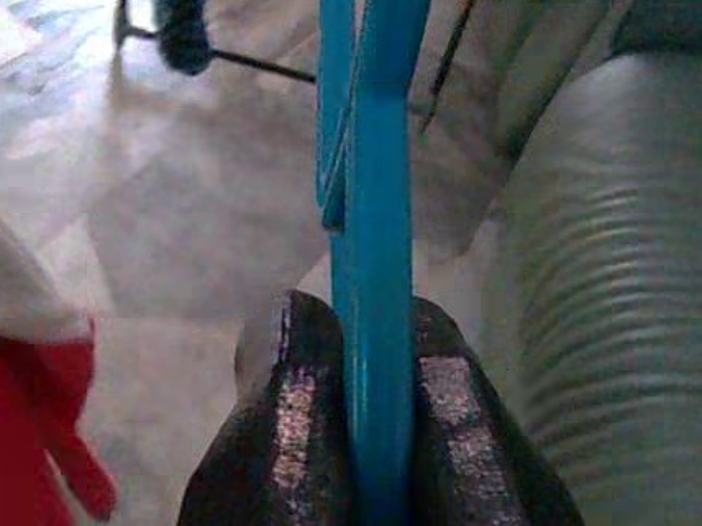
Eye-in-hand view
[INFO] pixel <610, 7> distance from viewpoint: 0.81 meters
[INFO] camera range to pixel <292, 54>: 1.08 meters
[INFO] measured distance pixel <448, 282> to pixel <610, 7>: 0.38 meters
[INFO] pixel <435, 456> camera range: 0.06 meters
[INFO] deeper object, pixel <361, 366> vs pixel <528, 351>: pixel <528, 351>
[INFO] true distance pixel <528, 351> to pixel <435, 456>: 0.55 meters
